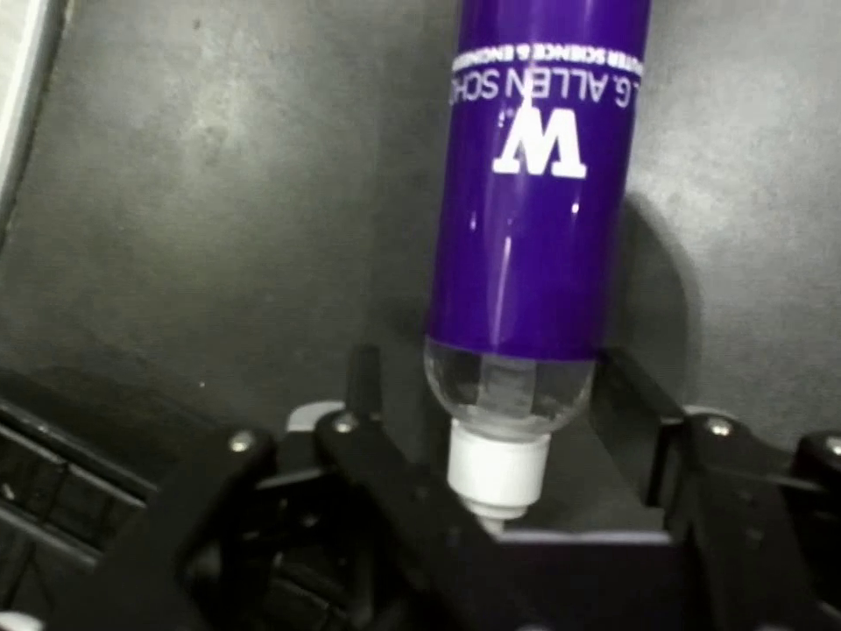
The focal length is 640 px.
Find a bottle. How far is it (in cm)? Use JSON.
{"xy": [536, 237], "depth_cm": 14.3}
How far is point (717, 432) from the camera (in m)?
0.121
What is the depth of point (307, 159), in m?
0.204
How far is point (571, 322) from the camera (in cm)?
14.7
